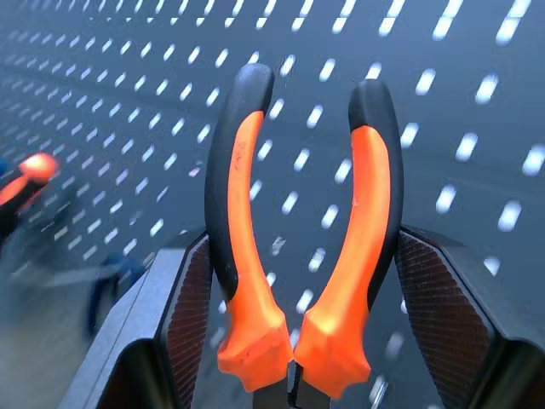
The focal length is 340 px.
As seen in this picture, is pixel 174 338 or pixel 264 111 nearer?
pixel 174 338

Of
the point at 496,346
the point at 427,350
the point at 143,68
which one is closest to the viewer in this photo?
the point at 496,346

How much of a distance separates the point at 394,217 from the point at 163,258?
6.0 centimetres

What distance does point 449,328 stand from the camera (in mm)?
70

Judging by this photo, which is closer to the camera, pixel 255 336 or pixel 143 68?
pixel 255 336

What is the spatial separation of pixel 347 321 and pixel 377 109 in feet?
0.189

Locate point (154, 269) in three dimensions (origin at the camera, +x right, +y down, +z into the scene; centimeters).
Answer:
(-2.5, 1.5, 7.4)

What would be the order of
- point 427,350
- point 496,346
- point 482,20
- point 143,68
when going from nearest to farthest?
point 496,346
point 427,350
point 482,20
point 143,68

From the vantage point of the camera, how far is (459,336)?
0.220ft

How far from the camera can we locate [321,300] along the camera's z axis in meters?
0.087

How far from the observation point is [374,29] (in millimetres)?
160

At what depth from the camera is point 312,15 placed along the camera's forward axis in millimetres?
173

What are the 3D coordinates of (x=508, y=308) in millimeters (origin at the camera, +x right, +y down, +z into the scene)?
(45, 20, 62)

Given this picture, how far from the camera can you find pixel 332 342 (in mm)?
79

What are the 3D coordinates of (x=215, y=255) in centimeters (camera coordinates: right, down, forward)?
(-1.4, 1.4, 8.7)

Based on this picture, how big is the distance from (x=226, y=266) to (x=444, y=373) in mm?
55

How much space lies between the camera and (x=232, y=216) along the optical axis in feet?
0.286

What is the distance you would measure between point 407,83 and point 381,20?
0.113ft

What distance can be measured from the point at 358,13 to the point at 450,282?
14.5cm

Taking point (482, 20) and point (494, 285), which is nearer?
point (494, 285)

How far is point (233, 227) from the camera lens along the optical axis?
87mm

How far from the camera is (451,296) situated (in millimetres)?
69

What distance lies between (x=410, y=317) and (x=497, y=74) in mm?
114
